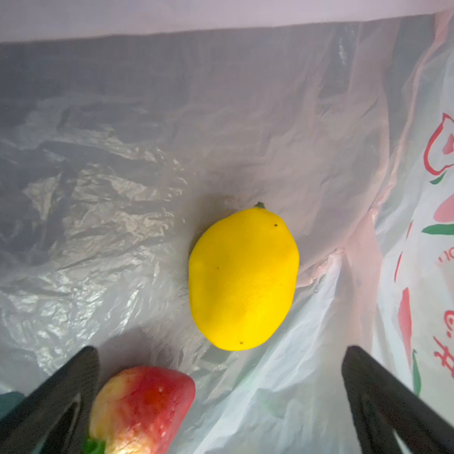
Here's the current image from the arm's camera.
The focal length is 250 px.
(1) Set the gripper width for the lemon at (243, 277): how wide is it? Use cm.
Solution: 6.9 centimeters
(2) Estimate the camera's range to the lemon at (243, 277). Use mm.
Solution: 133 millimeters
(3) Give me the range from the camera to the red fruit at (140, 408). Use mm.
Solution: 133 millimeters
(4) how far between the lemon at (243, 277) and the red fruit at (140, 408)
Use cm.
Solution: 8.4 centimeters
